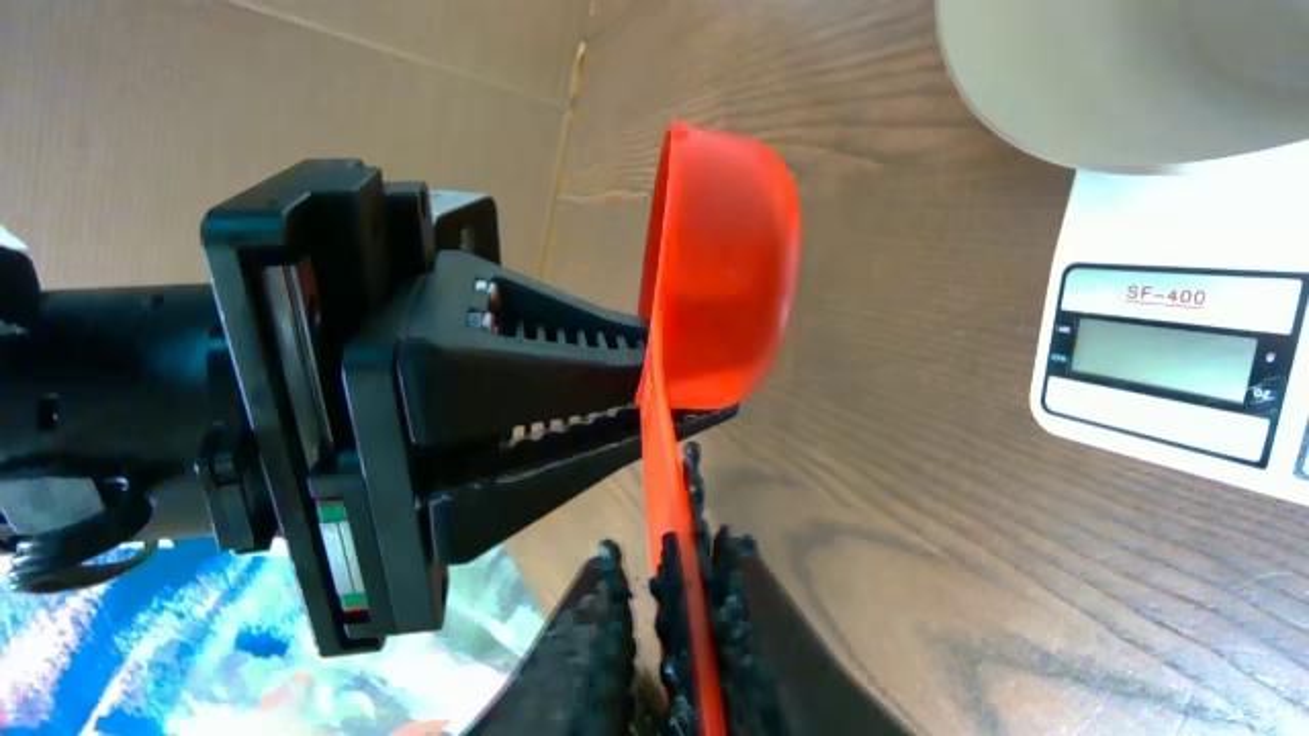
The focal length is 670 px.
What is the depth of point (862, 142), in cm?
37.0
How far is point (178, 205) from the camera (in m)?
0.708
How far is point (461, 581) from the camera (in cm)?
92.9
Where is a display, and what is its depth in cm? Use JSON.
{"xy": [1189, 360], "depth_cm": 20.2}
